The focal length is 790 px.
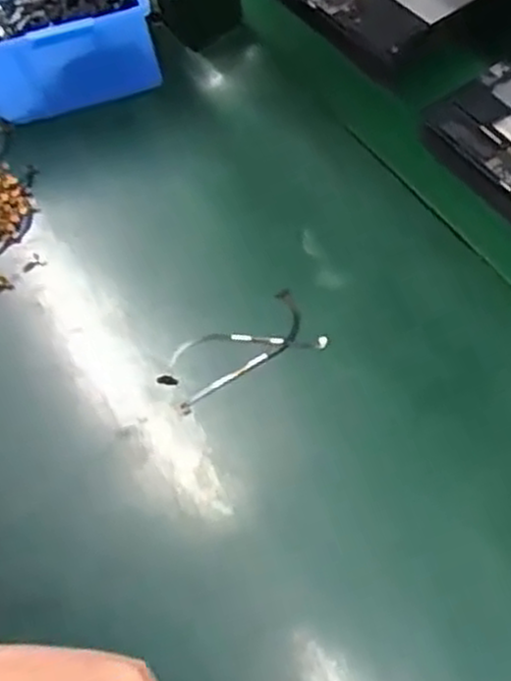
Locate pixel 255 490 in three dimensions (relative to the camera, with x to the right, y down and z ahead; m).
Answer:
(0.001, 0.084, 0.447)

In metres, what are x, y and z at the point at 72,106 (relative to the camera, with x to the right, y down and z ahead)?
(-0.119, -0.154, 0.529)

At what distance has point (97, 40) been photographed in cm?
48.4

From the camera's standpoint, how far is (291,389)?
428 millimetres

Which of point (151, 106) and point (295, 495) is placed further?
point (151, 106)

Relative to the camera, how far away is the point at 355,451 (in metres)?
0.438

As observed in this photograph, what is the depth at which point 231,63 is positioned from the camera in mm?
526

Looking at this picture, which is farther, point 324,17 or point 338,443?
point 324,17

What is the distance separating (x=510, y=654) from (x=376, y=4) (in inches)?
16.07

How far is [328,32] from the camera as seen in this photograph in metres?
0.514

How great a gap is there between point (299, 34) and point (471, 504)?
327mm

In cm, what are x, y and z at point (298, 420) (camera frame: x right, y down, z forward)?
(2.4, 4.4, 43.6)

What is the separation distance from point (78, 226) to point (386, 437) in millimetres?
229

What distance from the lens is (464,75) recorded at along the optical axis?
0.487 meters

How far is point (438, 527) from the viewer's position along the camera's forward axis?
43.6 cm

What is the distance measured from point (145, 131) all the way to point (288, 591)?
0.305 meters

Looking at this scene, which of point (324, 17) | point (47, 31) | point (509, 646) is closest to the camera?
point (509, 646)

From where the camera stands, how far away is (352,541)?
44.5 cm

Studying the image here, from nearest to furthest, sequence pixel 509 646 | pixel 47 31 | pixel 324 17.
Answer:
pixel 509 646 < pixel 47 31 < pixel 324 17

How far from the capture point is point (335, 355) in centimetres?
41.9

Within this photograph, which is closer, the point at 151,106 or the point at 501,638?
the point at 501,638

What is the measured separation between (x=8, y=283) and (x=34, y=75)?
0.455 ft

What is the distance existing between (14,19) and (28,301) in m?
0.197
